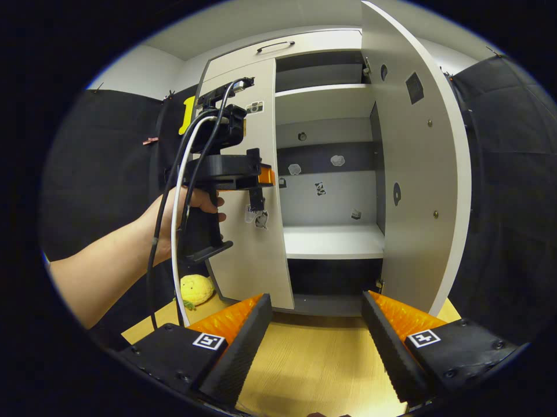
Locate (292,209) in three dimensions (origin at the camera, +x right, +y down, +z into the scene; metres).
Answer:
(0.053, 0.006, 0.727)

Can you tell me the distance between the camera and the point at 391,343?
5.9 cm

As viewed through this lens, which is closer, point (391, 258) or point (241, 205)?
point (391, 258)

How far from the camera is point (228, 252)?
511 mm

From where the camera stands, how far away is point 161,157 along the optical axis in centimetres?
103.1

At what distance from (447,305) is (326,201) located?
2.233 ft

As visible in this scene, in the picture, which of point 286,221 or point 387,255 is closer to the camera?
point 387,255

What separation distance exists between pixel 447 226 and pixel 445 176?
0.163 feet

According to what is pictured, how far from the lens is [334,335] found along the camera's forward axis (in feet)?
1.368

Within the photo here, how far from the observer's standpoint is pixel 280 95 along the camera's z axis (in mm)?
420

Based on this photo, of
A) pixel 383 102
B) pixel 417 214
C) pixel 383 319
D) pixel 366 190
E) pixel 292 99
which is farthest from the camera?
pixel 366 190

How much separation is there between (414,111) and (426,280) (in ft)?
0.716

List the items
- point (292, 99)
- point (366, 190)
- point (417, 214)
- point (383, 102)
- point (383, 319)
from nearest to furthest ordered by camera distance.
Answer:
point (383, 319) → point (417, 214) → point (383, 102) → point (292, 99) → point (366, 190)

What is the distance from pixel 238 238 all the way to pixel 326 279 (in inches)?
13.43

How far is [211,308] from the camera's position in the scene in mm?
647

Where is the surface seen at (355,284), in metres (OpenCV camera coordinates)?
(0.241, 0.281, 0.517)

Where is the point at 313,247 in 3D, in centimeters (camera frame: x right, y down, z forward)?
(8.9, 11.6, 47.5)

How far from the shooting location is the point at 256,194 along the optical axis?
393mm

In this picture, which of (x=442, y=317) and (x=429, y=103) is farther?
(x=442, y=317)

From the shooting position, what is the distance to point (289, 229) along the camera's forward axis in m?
0.675

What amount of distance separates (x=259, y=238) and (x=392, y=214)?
31.5 cm

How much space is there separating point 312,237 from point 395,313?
46.4 centimetres

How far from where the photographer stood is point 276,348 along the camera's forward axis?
39.5 cm
